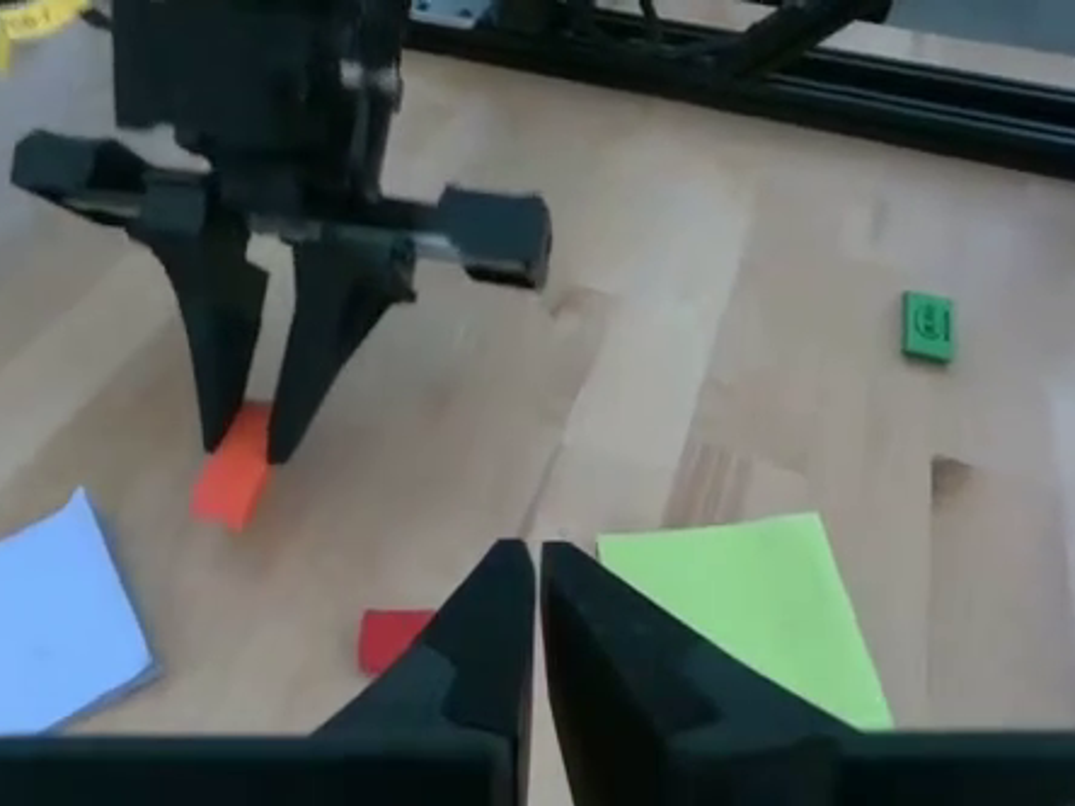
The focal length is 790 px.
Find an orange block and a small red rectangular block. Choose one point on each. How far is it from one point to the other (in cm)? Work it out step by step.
Orange block: pixel (231, 482), depth ≈ 26.6 cm
Small red rectangular block: pixel (388, 625), depth ≈ 25.5 cm
Gap in the image plane ≈ 7.1 cm
Depth gap = 26.6 − 25.5 = 1.1 cm
Total distance = √(gap in the image plane² + depth gap²) = √(7.1² + 1.1²) = 7.2 cm
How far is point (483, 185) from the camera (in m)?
0.434
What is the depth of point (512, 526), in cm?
28.7
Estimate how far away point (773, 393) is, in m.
0.333
